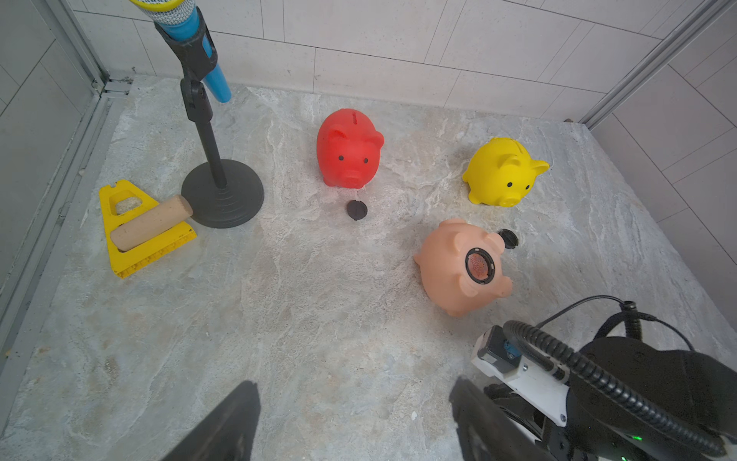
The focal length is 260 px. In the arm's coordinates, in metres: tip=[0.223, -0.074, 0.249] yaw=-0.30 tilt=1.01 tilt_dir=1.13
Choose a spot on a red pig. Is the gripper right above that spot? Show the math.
Red pig: at (349, 138)
Where the gripper would land: (313, 397)
Gap right in the image ≈ 0.020 m
Gap up in the image ≈ 0.301 m
Image right, in the arm's axes = (cos(yaw), sin(yaw)) = (cos(-0.30), sin(-0.30)) = (0.955, -0.296)
Image up, in the arm's axes = (-sin(yaw), cos(yaw)) = (0.296, 0.955)
Move = gap right · image right + gap up · image up = 0.020 · (0.955, -0.296) + 0.301 · (0.296, 0.955) = (0.108, 0.282) m
New position = tip + move = (0.223, -0.074) + (0.108, 0.282) = (0.331, 0.208) m
Distance to move = √(0.108² + 0.282²) = 0.302 m
Lined up (within 0.02 m)? 0.302 ≥ 0.02, so no
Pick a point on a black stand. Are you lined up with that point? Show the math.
Black stand: at (221, 188)
Where the gripper would land: (313, 397)
Gap right in the image ≈ -0.152 m
Gap up in the image ≈ 0.244 m
Image right, in the arm's axes = (cos(yaw), sin(yaw)) = (cos(-0.30), sin(-0.30)) = (0.955, -0.296)
Image up, in the arm's axes = (-sin(yaw), cos(yaw)) = (0.296, 0.955)
Move = gap right · image right + gap up · image up = -0.152 · (0.955, -0.296) + 0.244 · (0.296, 0.955) = (-0.073, 0.278) m
New position = tip + move = (0.223, -0.074) + (-0.073, 0.278) = (0.150, 0.204) m
Distance to move = √((-0.073)² + 0.278²) = 0.287 m
Lined up (within 0.02 m)? 0.287 ≥ 0.02, so no
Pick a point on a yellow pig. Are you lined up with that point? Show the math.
Yellow pig: at (503, 171)
Where the gripper would land: (313, 397)
Gap right in the image ≈ 0.283 m
Gap up in the image ≈ 0.303 m
Image right, in the arm's axes = (cos(yaw), sin(yaw)) = (cos(-0.30), sin(-0.30)) = (0.955, -0.296)
Image up, in the arm's axes = (-sin(yaw), cos(yaw)) = (0.296, 0.955)
Move = gap right · image right + gap up · image up = 0.283 · (0.955, -0.296) + 0.303 · (0.296, 0.955) = (0.360, 0.206) m
New position = tip + move = (0.223, -0.074) + (0.360, 0.206) = (0.583, 0.132) m
Distance to move = √(0.360² + 0.206²) = 0.415 m
Lined up (within 0.02 m)? 0.415 ≥ 0.02, so no
